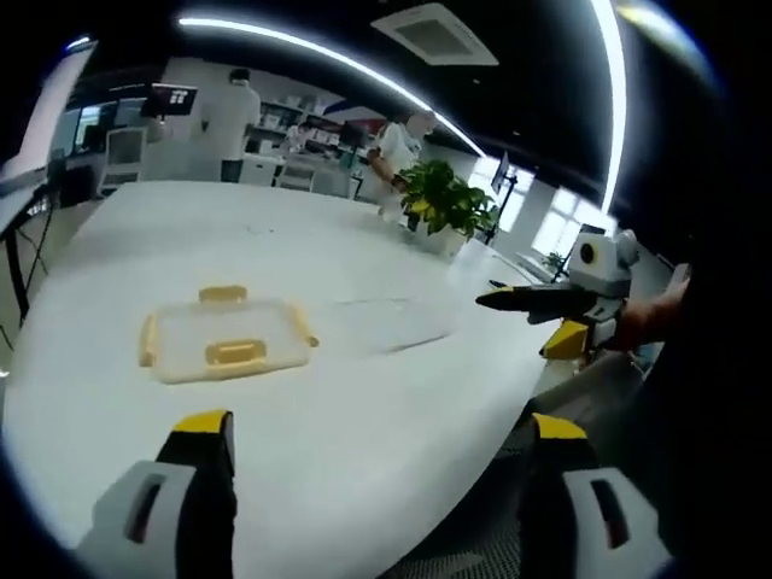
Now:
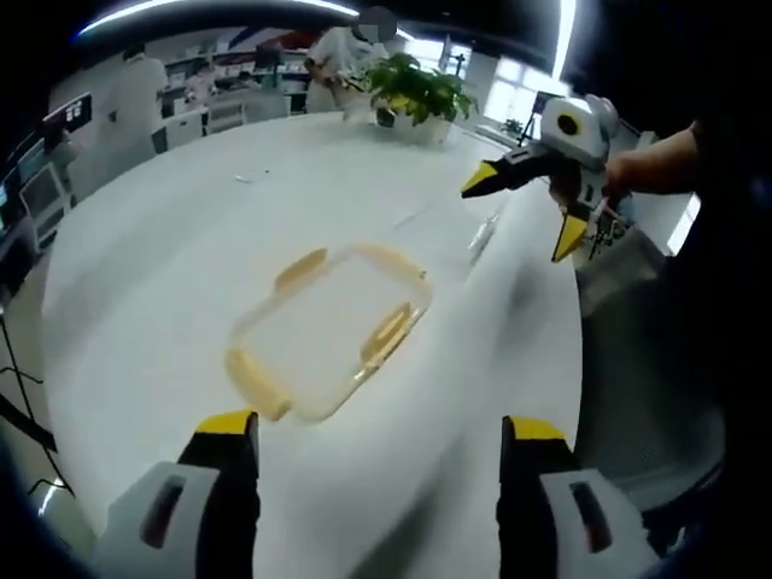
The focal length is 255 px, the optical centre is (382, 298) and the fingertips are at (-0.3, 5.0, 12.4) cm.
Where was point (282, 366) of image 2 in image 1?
[169, 341]
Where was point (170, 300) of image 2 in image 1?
[144, 275]
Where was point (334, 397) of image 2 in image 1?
[181, 375]
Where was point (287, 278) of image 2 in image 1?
[210, 295]
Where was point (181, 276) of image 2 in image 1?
[161, 266]
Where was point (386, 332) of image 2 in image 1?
[230, 350]
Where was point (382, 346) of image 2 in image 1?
[228, 362]
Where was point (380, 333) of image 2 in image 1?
[223, 347]
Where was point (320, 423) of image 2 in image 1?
[164, 385]
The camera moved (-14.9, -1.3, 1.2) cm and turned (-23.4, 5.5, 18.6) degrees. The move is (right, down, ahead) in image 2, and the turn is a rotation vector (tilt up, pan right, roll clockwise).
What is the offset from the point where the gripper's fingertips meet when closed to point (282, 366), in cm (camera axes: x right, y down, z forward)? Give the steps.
Same point in image 1: (169, 341)
Lens distortion: too large to triangulate
Depth: about 17.9 cm
Right of the camera: about -7.6 cm
Down from the camera: about 5.1 cm
From the fingertips = (right, down, depth) - fingertips = (-7.6, 5.1, 17.9) - (-0.3, 5.0, 12.4) = (-7.3, 0.1, 5.5) cm
Between the fingers? no
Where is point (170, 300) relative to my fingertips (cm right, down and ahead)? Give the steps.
Same point in image 1: (144, 275)
Lens distortion: too large to triangulate
Depth: about 19.2 cm
Right of the camera: about -21.5 cm
Down from the camera: about 0.2 cm
From the fingertips = (right, down, depth) - fingertips = (-21.5, 0.2, 19.2) - (-0.3, 5.0, 12.4) = (-21.2, -4.8, 6.8) cm
Between the fingers? no
